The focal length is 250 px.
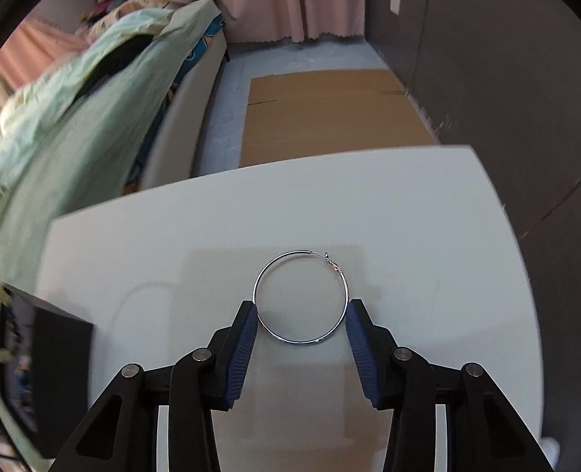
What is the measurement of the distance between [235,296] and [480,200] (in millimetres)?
175

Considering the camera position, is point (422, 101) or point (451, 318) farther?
point (422, 101)

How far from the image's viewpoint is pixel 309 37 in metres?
1.085

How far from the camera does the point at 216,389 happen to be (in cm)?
6.3

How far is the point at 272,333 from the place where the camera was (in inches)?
4.93

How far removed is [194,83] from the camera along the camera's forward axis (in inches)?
26.85

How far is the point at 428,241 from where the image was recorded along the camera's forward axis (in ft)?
0.437

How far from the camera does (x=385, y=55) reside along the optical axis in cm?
94.0

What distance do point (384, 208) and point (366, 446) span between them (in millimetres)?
140

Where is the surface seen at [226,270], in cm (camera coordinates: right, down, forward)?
(-3.9, 2.1, 14.6)

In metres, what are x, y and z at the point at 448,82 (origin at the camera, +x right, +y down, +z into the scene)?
(0.480, -0.483, 0.544)

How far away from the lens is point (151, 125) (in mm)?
482

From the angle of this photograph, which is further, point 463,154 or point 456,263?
point 463,154

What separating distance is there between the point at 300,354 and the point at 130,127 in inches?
19.03

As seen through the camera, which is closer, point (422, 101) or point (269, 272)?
point (269, 272)

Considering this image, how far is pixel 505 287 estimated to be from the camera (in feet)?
0.361

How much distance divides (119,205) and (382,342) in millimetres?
224

